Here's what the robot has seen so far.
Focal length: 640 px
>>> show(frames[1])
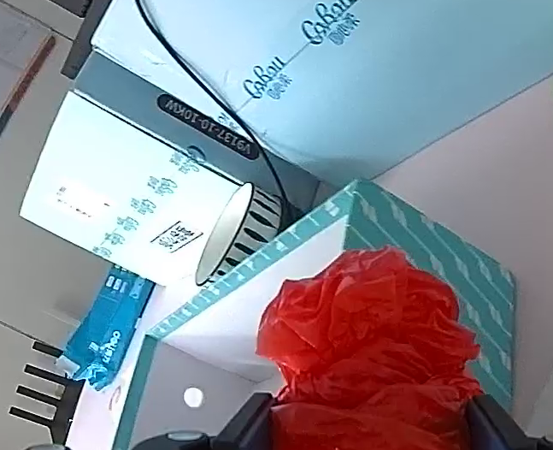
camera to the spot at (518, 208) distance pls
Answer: approx. 37.0 centimeters
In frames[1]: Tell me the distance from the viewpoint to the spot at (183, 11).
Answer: approx. 44.6 centimeters
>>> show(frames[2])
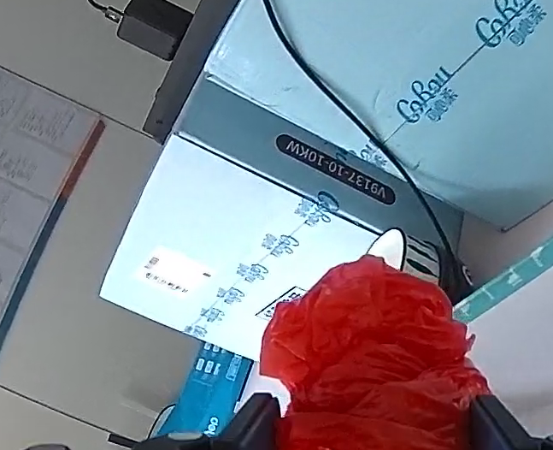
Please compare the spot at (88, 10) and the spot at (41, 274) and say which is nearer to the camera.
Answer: the spot at (41, 274)
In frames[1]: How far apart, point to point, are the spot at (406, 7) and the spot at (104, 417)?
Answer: approx. 85.4 centimeters
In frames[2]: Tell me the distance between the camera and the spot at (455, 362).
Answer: approx. 13.8 centimeters
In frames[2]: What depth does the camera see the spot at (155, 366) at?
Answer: approx. 221.0 centimeters
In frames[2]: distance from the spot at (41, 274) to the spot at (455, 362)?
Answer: approx. 221.4 centimeters
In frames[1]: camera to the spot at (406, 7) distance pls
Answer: approx. 38.5 centimeters
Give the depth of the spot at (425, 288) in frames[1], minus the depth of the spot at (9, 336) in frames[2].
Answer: -188.0 centimeters
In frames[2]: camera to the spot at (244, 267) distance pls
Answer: approx. 66.9 centimeters
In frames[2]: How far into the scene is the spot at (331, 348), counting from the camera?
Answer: approx. 14.1 centimeters
